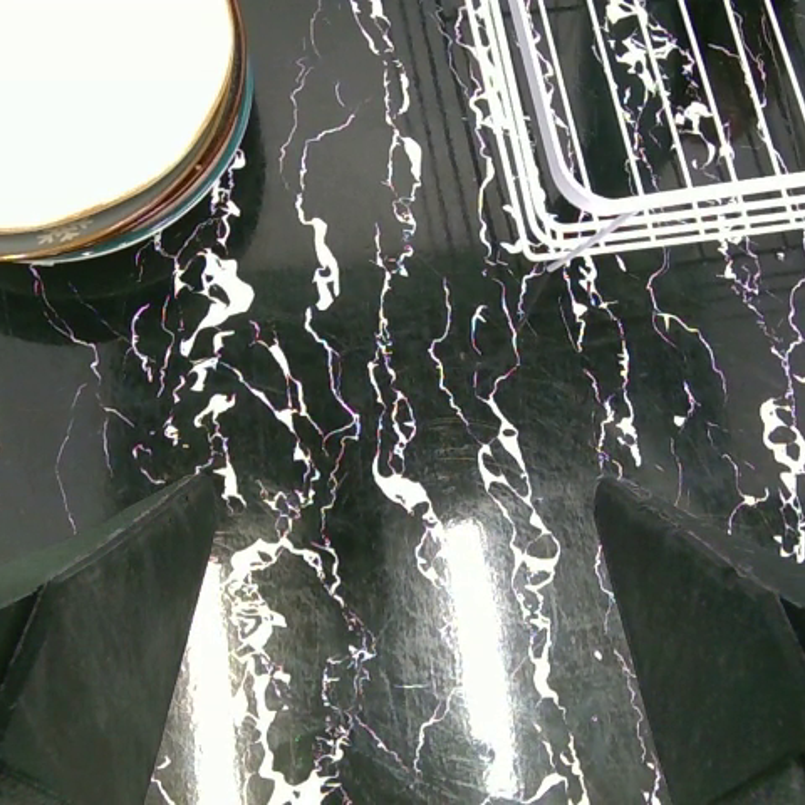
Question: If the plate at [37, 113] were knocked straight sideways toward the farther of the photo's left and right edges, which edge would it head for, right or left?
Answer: Right

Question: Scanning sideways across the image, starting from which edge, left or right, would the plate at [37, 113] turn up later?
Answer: Right

